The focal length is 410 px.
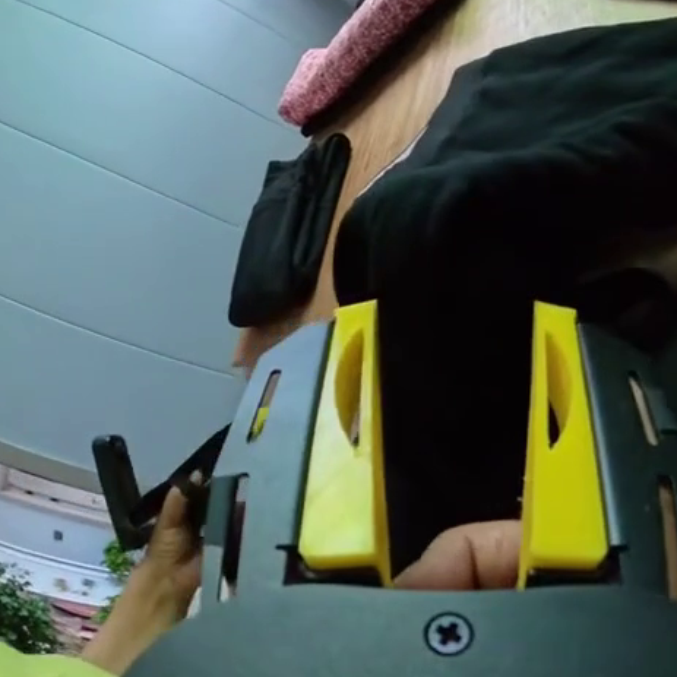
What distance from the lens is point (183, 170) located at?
1.573 m

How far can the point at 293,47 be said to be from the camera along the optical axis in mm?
1880

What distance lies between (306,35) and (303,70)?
1.285 metres

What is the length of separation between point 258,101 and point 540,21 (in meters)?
1.680

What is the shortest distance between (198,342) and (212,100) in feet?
3.485

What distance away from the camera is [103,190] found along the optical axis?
1.414 meters

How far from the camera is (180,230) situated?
1543 mm

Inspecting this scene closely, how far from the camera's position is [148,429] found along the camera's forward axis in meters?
1.397

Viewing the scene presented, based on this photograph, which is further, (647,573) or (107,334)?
(107,334)

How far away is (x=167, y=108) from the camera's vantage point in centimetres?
155.7

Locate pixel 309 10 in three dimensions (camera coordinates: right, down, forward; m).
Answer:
(-0.300, -1.860, 1.952)

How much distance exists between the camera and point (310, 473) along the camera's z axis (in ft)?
0.254

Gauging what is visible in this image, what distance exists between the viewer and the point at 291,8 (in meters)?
1.901

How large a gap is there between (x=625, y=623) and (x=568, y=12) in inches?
21.95

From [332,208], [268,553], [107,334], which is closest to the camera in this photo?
[268,553]

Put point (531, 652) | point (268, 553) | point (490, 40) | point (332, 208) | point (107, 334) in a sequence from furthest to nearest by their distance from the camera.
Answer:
point (107, 334)
point (332, 208)
point (490, 40)
point (268, 553)
point (531, 652)

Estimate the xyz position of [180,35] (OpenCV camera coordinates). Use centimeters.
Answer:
(-84.9, -137.6, 160.2)

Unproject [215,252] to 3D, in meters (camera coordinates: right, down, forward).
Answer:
(-0.495, -0.329, 1.597)

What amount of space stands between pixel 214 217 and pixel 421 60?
3.790 feet

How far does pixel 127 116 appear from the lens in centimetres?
147.6

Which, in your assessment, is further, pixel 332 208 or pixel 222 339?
pixel 222 339

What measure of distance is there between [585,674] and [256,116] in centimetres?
205.6
